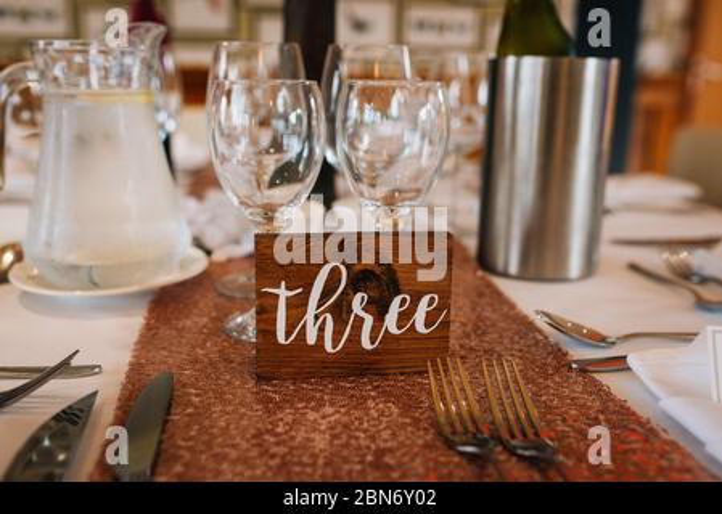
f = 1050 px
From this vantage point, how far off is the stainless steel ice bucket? approximately 896 mm
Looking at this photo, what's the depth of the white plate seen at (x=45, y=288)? approximately 792 mm
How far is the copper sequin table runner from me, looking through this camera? approximately 643 mm
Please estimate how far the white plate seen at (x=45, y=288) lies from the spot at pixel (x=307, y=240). approximately 240 mm
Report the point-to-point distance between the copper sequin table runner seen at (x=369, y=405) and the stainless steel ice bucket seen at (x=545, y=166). approximately 341 mm
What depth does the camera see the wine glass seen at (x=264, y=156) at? approximately 715 mm
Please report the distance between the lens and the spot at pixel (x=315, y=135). approximately 708 mm
